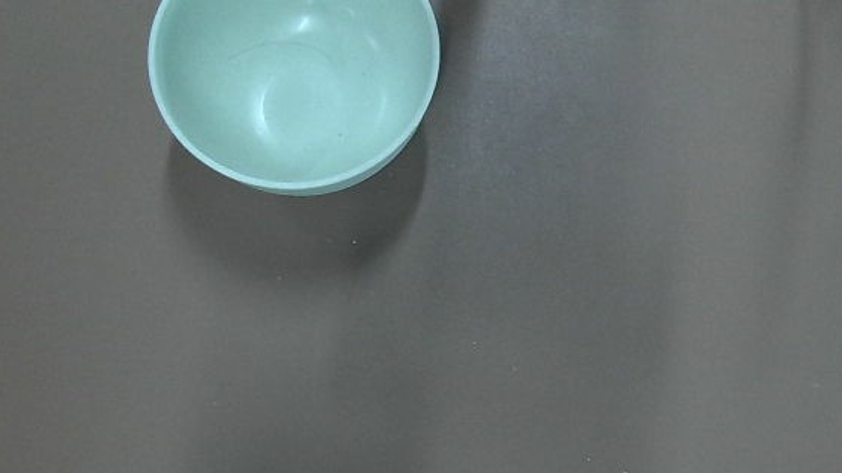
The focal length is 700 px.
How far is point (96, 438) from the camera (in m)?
0.35
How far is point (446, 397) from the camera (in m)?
0.36
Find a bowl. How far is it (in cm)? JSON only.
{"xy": [292, 70], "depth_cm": 37.9}
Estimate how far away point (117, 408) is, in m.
0.35
